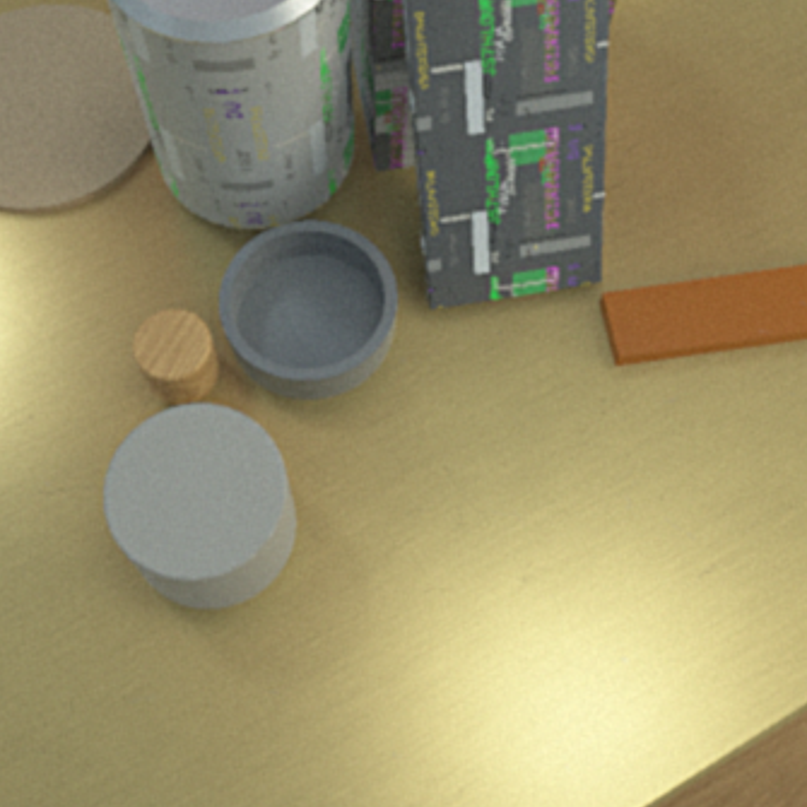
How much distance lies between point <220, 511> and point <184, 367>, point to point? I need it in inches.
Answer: 2.3
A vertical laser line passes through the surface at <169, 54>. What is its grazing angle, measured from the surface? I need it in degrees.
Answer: 0
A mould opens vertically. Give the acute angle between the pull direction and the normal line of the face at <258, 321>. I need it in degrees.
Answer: 0
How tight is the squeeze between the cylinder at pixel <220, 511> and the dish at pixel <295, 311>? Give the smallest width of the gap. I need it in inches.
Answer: 0.9
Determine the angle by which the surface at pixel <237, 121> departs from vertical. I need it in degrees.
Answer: 0
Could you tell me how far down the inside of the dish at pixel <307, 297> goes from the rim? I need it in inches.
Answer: 0.6
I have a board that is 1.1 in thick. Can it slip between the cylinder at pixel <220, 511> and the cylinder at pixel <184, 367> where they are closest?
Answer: No.
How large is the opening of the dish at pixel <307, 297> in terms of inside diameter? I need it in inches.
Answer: 2.1
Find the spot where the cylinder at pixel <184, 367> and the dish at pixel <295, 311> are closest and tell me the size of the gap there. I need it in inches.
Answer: 0.2
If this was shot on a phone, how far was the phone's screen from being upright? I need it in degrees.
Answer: 68
